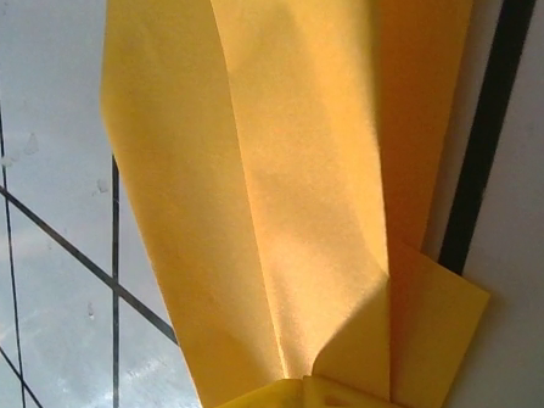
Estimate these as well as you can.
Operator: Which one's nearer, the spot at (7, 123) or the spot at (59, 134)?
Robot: The spot at (59, 134).
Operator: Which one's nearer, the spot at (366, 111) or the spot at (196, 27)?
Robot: The spot at (366, 111).
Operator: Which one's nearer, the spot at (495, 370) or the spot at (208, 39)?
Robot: The spot at (495, 370).
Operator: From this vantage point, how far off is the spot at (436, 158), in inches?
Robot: Around 2.6 inches.
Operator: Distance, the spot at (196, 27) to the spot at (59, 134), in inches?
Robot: Around 3.4 inches.
